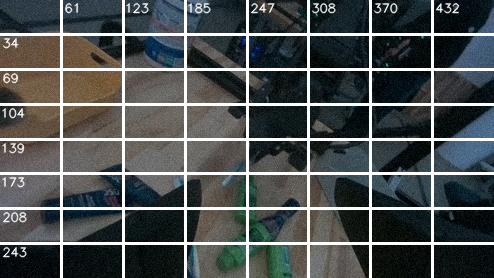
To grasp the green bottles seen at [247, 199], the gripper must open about 4 centimetres.
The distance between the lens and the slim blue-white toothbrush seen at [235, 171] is 51 centimetres.
